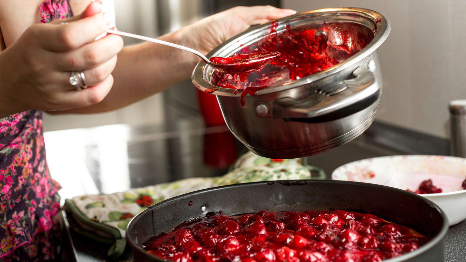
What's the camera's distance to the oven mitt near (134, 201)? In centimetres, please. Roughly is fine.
74
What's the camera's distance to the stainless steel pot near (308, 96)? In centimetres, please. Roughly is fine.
50
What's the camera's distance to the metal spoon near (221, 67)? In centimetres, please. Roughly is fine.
58
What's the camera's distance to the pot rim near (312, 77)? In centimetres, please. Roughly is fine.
50
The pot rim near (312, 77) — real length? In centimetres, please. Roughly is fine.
17
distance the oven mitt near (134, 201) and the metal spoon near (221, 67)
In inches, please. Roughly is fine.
9
